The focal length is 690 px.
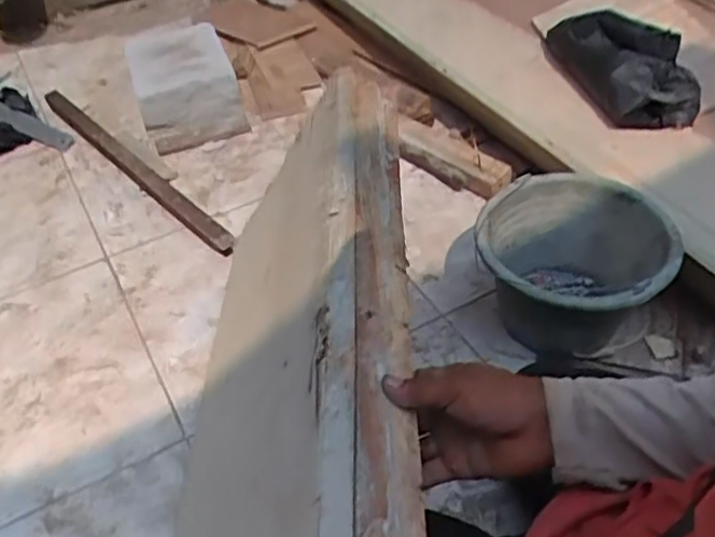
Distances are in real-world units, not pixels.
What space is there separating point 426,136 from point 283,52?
0.511m

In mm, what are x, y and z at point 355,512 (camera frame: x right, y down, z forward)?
(-1, 160, 453)

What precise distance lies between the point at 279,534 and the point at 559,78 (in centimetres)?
102.2

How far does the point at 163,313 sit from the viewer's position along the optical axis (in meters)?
1.034

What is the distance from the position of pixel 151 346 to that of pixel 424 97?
2.329 ft

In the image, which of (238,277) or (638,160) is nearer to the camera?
(238,277)

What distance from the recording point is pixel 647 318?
3.185 feet

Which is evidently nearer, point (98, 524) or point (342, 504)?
point (342, 504)

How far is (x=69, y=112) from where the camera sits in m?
1.432

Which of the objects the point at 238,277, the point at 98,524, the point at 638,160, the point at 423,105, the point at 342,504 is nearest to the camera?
the point at 342,504

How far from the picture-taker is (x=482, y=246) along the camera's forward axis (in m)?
0.882

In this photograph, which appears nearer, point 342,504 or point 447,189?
point 342,504

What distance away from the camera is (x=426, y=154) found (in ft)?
4.155

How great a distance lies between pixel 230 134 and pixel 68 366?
61.9 centimetres

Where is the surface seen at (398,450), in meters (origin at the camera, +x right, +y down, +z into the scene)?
(0.030, 0.130, 0.496)

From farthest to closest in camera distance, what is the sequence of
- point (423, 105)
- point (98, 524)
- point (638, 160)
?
point (423, 105) → point (638, 160) → point (98, 524)

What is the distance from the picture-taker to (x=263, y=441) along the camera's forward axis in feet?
1.941

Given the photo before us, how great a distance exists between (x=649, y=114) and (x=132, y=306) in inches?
34.21

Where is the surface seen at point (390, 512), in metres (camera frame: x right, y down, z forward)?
(0.022, 0.164, 0.466)

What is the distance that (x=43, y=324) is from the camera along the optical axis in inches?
39.77

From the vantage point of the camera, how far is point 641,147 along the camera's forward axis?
119.0 centimetres

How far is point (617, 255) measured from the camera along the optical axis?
99.8 centimetres

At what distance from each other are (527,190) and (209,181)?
0.609 metres
